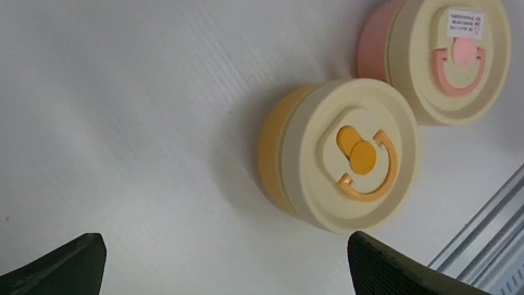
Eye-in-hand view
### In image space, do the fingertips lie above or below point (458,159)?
below

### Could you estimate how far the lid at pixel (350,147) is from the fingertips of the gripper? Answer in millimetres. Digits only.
187

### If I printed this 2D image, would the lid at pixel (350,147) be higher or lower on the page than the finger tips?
higher

